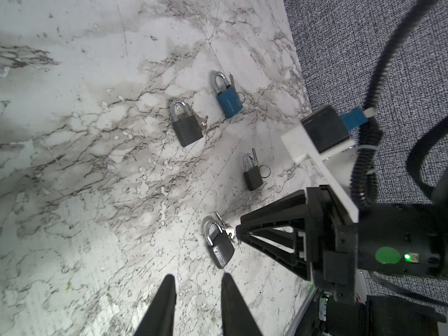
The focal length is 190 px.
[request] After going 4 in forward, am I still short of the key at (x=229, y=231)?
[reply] Yes
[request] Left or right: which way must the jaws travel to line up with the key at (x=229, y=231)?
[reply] From what I can see, right.
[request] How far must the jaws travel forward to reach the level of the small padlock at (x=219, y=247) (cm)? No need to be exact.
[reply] 11 cm from the fingertips.
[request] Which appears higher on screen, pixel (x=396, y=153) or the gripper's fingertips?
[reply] In the photo, pixel (x=396, y=153) appears higher than the gripper's fingertips.
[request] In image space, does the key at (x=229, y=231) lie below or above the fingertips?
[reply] The key at (x=229, y=231) appears above the fingertips in the photo.
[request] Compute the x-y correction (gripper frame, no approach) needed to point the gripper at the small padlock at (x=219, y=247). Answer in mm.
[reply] The gripper should go 29 mm to the right and 87 mm down.
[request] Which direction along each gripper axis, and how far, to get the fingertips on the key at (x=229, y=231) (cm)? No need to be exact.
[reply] Measured from the fingertips in the end effector's frame, the key at (x=229, y=231) lies 5 cm to the right, 9 cm down and 14 cm forward.
